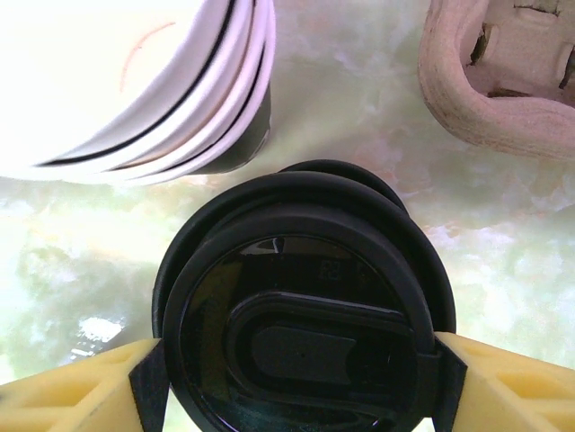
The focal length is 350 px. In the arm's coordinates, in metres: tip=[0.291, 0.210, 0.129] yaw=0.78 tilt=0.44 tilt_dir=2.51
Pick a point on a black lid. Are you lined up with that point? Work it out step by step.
Black lid: at (296, 307)
Spot straight below the gripper: (296, 353)
Gap right in the image ≈ 0.000 m
Gap up in the image ≈ 0.014 m
Image right, in the arm's axes = (cos(yaw), sin(yaw)) = (cos(0.78), sin(0.78)) = (0.711, 0.703)
Image up, in the arm's axes = (-sin(yaw), cos(yaw)) = (-0.703, 0.711)
Move = gap right × image right + gap up × image up = 0.000 × (0.711, 0.703) + 0.014 × (-0.703, 0.711) = (-0.010, 0.010) m
New position = tip + move = (0.291, 0.210) + (-0.010, 0.010) = (0.281, 0.220) m
Distance to move = √((-0.010)² + 0.010²) = 0.014 m
Lined up (within 0.02 m)? 0.014 < 0.02, so yes
